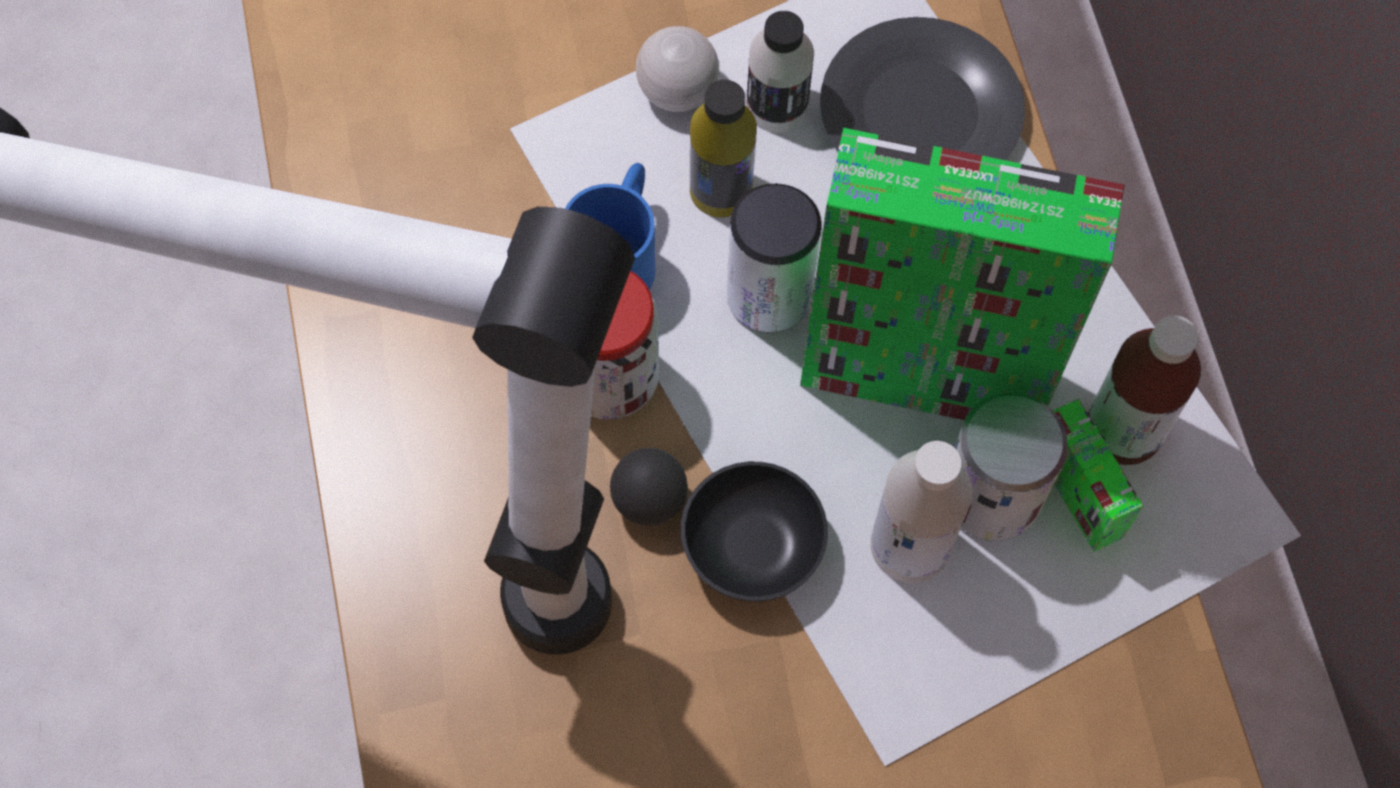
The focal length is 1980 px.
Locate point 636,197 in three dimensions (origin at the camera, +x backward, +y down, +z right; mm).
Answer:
(-1477, -146, -47)

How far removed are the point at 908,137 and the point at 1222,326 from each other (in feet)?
2.439

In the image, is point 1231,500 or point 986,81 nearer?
point 1231,500

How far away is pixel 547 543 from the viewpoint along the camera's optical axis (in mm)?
1236

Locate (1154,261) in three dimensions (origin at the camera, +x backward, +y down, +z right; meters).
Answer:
(-2.273, -0.152, 0.522)

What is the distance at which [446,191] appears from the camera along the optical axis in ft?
5.128

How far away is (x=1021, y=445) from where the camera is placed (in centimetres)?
136.3

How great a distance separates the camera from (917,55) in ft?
5.278

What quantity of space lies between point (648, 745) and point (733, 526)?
0.564 ft

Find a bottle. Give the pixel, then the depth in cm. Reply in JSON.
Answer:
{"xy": [1147, 389], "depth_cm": 136.5}

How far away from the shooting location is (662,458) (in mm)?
1421

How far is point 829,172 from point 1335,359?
62.7cm

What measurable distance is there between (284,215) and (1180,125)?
1.426m

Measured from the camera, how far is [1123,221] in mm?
2293

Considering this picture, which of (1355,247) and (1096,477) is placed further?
(1355,247)

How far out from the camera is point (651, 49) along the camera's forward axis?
154.5 cm

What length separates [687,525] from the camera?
4.680 ft

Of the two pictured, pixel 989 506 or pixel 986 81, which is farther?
pixel 986 81
